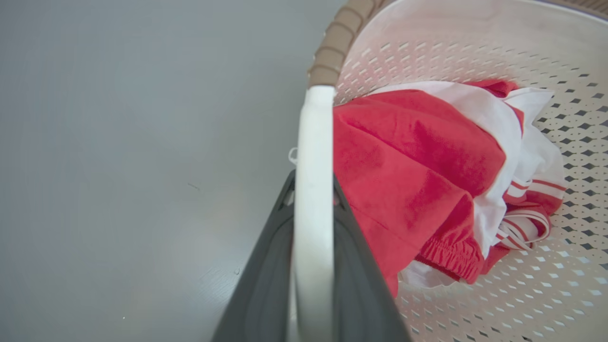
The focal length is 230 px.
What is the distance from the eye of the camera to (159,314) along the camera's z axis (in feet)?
0.875

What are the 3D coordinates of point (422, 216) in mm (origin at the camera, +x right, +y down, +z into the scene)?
(76, 34, 148)

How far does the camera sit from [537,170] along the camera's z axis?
0.211m

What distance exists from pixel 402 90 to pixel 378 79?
0.021m

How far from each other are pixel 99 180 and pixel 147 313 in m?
0.165

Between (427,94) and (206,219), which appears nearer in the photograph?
(427,94)

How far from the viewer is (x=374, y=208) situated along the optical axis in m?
0.145

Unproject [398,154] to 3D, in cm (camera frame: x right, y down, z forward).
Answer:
(6.3, -0.6, 15.3)

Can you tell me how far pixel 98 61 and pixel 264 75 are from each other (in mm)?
190

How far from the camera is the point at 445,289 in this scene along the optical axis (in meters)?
0.216

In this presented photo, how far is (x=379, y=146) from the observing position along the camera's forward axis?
148 mm

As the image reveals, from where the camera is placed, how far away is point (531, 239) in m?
0.215

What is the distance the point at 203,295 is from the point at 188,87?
249 mm

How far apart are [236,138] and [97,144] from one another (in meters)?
0.157

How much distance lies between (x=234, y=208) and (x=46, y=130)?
0.234 meters

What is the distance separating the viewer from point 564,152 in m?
0.203

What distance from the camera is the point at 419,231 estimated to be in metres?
0.145

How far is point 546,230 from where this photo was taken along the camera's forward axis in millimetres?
210

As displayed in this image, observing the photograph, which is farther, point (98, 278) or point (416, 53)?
point (98, 278)

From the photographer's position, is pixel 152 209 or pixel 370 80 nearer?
pixel 370 80

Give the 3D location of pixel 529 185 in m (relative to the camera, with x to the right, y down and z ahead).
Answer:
(0.213, 0.021, 0.211)
